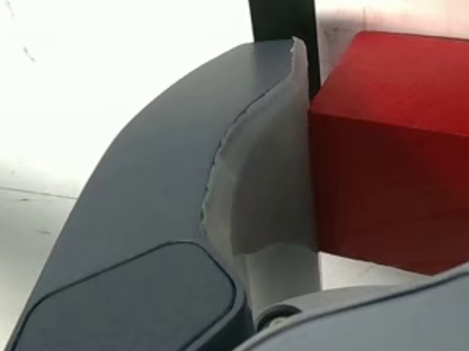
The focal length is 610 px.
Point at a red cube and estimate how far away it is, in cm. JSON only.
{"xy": [410, 149], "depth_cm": 11.9}
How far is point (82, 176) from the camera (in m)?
0.219
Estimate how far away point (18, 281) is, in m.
0.268
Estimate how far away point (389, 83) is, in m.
0.131
